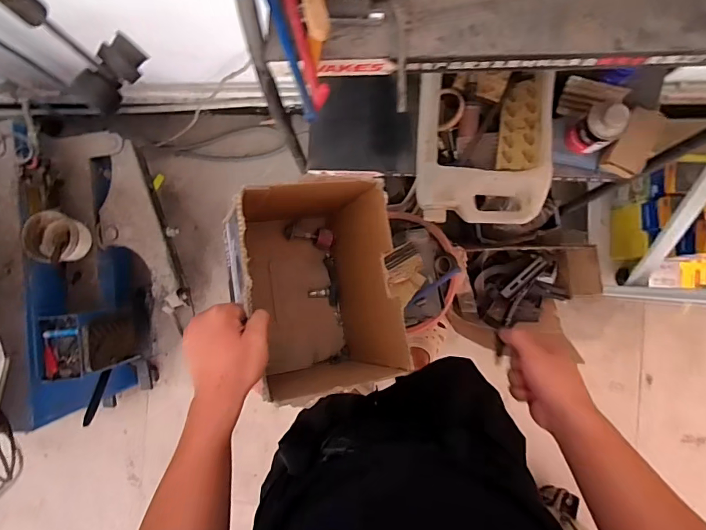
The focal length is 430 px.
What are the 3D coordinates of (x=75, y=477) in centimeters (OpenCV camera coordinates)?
(-92.0, 70.3, 131.8)

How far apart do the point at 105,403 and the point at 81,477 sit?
0.938ft

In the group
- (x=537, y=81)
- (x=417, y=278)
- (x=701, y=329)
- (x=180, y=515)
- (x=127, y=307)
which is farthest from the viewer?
(x=701, y=329)

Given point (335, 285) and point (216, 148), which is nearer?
point (335, 285)

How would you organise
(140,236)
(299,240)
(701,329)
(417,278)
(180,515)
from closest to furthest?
(180,515), (299,240), (417,278), (140,236), (701,329)

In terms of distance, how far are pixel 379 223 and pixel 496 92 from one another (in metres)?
0.459

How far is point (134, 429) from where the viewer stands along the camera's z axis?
1.338 meters

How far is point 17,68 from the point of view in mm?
1067

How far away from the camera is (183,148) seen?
1.382 m

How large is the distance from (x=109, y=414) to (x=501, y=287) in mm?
1281

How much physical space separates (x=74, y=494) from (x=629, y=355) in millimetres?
1776

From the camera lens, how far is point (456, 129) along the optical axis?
84.3 centimetres

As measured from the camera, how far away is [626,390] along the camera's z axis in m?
1.328

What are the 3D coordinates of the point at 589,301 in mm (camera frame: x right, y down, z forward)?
(694, 107, 1363)

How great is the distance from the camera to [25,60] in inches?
40.50

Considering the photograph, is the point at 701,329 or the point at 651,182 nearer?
the point at 651,182

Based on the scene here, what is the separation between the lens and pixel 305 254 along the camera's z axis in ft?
2.257

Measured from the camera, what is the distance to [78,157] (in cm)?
104.4

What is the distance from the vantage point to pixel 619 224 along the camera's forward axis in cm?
119.9

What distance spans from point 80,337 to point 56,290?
186mm

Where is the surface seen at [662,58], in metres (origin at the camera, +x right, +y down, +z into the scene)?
(0.351, -0.237, 0.532)

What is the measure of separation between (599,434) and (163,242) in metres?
0.989
